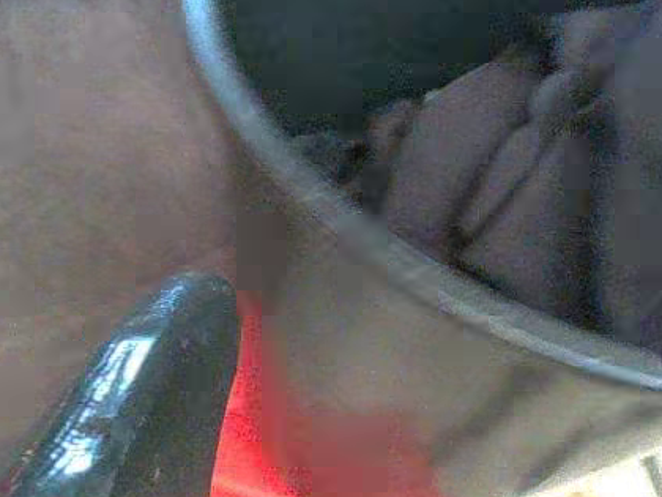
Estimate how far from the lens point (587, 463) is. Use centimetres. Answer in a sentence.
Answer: The image puts point (587, 463) at a depth of 22.7 cm.
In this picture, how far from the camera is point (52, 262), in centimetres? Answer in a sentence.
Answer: Relative to the camera, point (52, 262) sits at a depth of 50.7 cm.
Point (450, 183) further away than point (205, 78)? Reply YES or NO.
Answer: YES.
